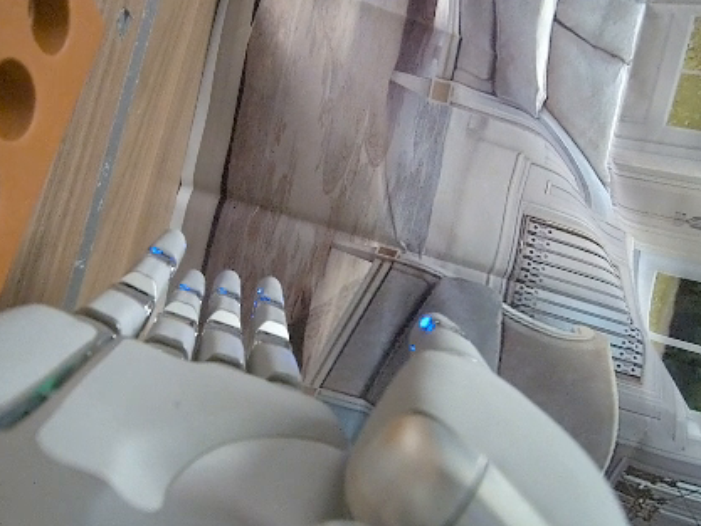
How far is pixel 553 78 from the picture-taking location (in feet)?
1.916

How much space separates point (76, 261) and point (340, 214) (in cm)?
27.7

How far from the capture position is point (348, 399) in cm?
46.9

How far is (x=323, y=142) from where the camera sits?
0.424 meters

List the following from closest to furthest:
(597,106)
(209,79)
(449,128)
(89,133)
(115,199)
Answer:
(89,133)
(115,199)
(209,79)
(449,128)
(597,106)

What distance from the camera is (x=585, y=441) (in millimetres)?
501

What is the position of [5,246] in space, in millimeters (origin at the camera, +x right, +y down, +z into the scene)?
(-106, -5, 97)

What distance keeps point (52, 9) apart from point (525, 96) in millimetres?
508

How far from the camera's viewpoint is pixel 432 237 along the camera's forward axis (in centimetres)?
44.6

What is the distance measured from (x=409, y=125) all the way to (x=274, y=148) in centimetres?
15.4

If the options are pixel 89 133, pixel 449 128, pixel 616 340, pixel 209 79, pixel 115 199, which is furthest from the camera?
pixel 616 340

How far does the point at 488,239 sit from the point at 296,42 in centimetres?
29.8

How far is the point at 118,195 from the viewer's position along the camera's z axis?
258mm

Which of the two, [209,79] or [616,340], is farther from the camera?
[616,340]

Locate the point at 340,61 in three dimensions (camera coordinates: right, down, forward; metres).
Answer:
(-0.015, -0.209, 0.429)

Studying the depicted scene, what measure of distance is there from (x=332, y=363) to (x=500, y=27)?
436mm

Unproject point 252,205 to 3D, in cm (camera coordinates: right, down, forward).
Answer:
(-11.7, -6.3, 43.0)

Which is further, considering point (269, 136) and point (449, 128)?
point (449, 128)

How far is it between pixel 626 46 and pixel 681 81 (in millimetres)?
87

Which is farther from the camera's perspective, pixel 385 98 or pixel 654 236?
pixel 654 236

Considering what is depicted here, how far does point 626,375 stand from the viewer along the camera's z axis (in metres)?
0.502

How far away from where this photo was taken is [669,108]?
0.644 m

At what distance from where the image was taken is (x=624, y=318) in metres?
0.507
